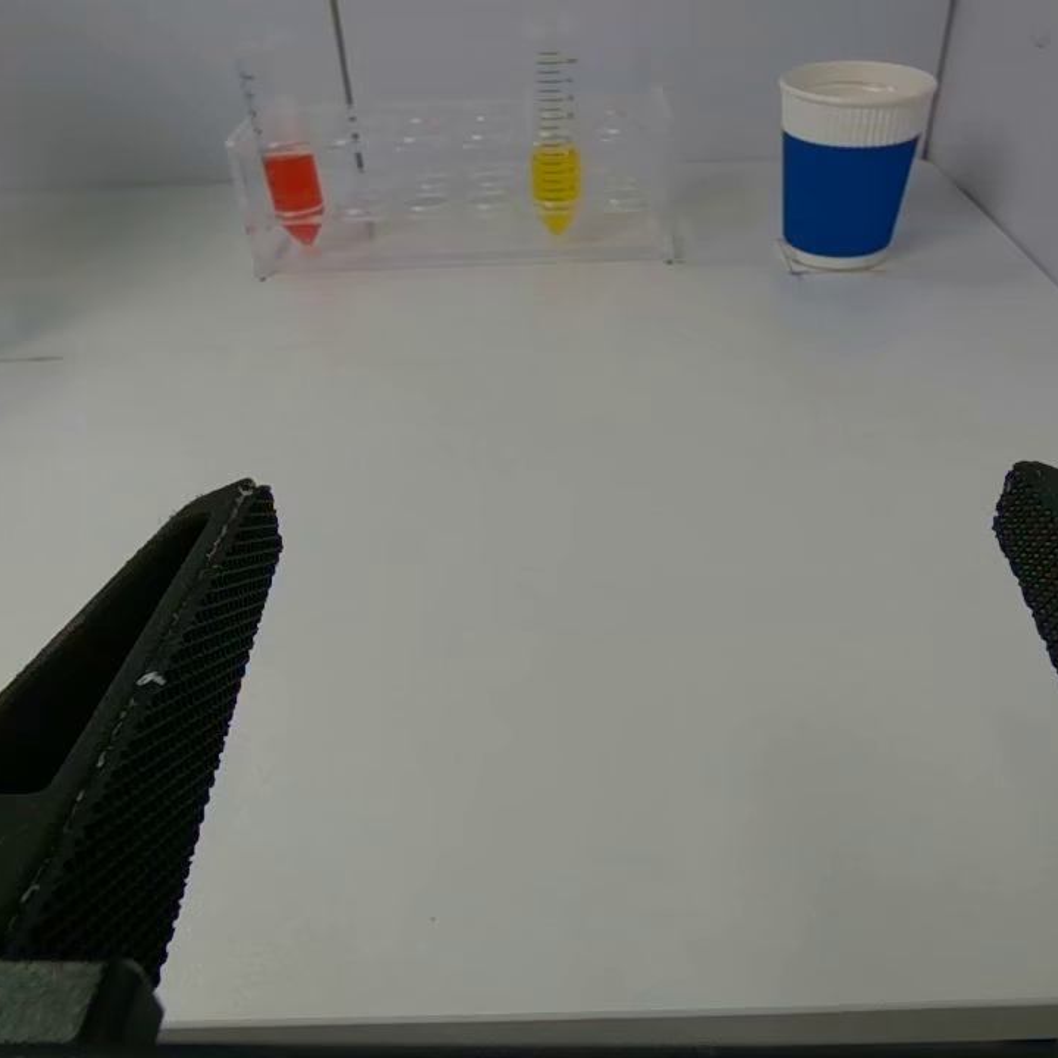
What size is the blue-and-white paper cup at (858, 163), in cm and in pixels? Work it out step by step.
True size ≈ 10.7 cm
Edges: (858, 60), (860, 268)
Size in pixels = √((860 - 858)² + (268 - 60)²) = 208 px
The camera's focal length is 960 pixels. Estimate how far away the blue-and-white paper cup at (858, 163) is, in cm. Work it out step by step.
Distance = focal length × true size / size in pixels = 960 × 10.7 / 208 = 49.4 cm
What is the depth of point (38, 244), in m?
0.595
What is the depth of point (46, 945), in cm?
6.9
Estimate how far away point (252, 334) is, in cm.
48.3
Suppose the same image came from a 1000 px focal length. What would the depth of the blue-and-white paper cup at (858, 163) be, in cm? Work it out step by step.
Distance = focal length × true size / size in pixels = 1000 × 10.7 / 208 = 51.4 cm
